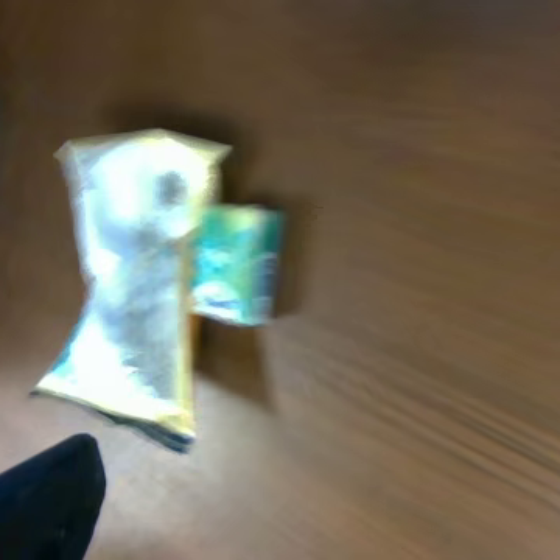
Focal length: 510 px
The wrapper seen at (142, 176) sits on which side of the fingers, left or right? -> left
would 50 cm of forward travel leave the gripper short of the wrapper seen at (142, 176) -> No.
